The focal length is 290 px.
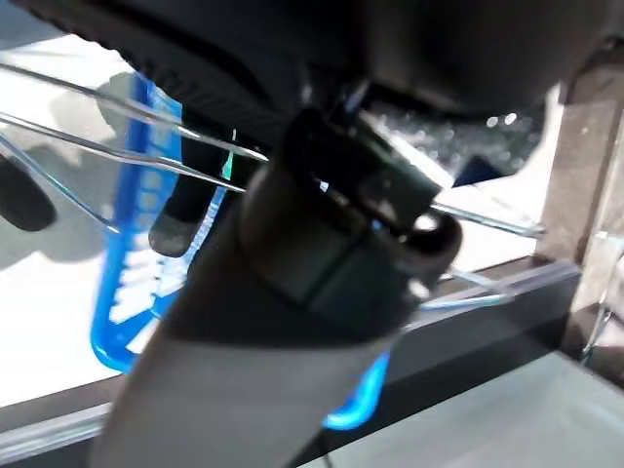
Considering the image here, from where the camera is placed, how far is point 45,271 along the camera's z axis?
48.4 cm

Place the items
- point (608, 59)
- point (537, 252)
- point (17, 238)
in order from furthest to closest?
point (537, 252) → point (608, 59) → point (17, 238)

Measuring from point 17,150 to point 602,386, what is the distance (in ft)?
4.449

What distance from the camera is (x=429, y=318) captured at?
66.4 centimetres

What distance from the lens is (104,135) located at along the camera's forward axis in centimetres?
45.3

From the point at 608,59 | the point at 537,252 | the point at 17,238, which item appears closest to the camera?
the point at 17,238

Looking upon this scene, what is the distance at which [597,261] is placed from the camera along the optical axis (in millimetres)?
781

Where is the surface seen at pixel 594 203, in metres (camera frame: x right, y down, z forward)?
(0.712, -0.110, 0.733)

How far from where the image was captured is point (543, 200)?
838 mm

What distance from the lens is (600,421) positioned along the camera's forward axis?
661mm

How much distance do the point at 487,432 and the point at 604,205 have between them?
0.624 meters

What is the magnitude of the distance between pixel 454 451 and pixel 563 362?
488 millimetres

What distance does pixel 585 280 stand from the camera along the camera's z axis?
31.19 inches

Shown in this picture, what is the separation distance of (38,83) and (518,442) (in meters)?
1.105

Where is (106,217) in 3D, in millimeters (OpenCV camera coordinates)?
(-354, -49, 491)

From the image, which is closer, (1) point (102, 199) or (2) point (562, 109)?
(1) point (102, 199)

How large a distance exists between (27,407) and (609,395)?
1301 mm

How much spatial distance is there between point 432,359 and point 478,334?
0.455ft

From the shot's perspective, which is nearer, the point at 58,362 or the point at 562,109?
the point at 58,362

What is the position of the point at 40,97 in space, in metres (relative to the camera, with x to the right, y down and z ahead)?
(-0.401, -0.217, 0.411)

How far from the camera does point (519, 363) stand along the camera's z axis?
33.38 inches

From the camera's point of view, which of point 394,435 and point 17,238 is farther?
point 394,435

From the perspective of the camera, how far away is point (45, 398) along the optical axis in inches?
20.55
